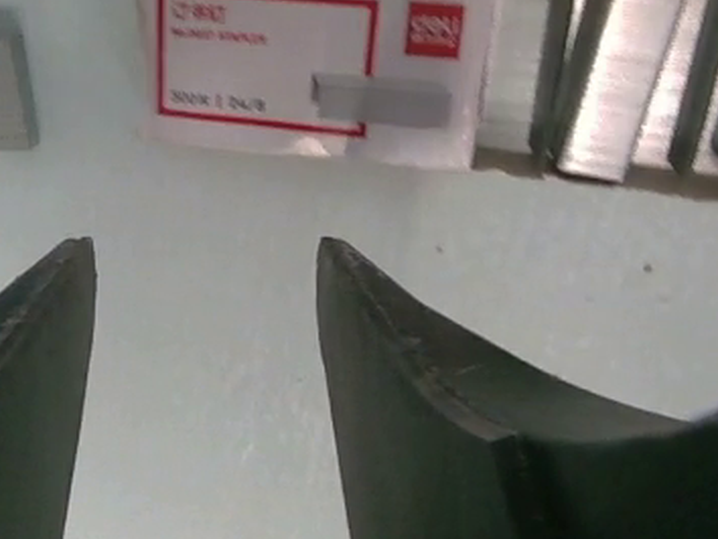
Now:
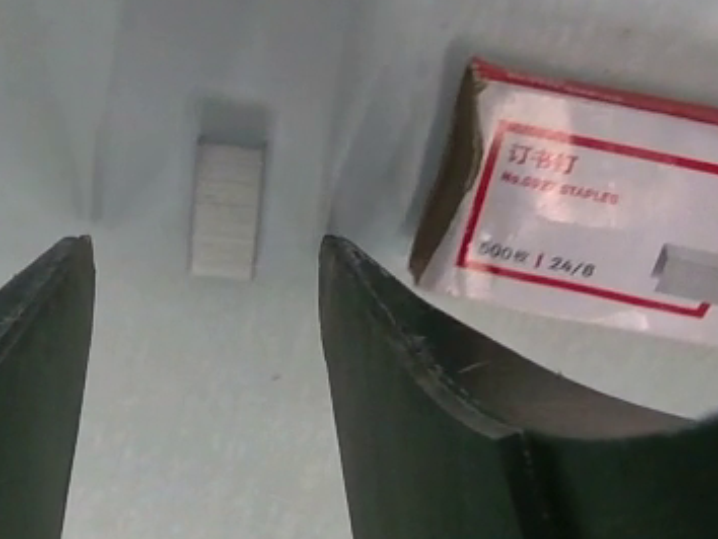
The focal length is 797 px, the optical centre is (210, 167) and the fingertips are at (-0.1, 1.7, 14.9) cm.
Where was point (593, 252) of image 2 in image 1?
[258, 88]
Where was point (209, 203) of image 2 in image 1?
out of view
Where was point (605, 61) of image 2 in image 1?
out of view
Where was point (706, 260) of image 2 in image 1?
[351, 83]
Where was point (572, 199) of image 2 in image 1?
[231, 44]
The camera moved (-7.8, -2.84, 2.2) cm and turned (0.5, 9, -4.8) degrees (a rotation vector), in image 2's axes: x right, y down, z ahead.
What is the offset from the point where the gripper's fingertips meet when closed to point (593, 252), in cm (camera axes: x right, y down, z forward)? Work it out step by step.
In image 1: (258, 88)
Lens distortion: small
Corrected for the turn = (258, 88) rotated by (-0.5, -9, 4.8) degrees = (139, 94)
Disparity in x = 139 - 593 = -454 px
Pixels from centre = 139 - 210 = -71 px
Depth = (focal length * move right - pixels from centre * move ahead) / disparity = (797 * (-7.8) - (-71) * 2.2) / (-454) = (-6216.6 - (-156.2)) / (-454) = -6060.4 / (-454) = 13.3 cm
Right of the camera = (x - centre x) * depth / focal length = (593 - 210) * 13.3 / 797 = 6.4 cm
Down from the camera = (y - centre y) * depth / focal length = (252 - 167) * 13.3 / 797 = 1.4 cm
From the fingertips = (right, down, depth) - fingertips = (6.4, 1.4, 13.3) - (-0.1, 1.7, 14.9) = (6.5, -0.3, -1.6) cm
Between the fingers? no
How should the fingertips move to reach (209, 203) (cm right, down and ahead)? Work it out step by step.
In image 1: out of view, so can't triangulate
Estimated depth ~ 15.0 cm
Right of the camera = (x - centre x) * depth / focal length = (209 - 210) * 15.0 / 797 = 0.0 cm
Down from the camera = (y - centre y) * depth / focal length = (203 - 167) * 15.0 / 797 = 0.7 cm
From the fingertips = (right, down, depth) - fingertips = (0.0, 0.7, 15.0) - (-0.1, 1.7, 14.9) = (0.1, -1.0, 0.1) cm
Between the fingers? maybe
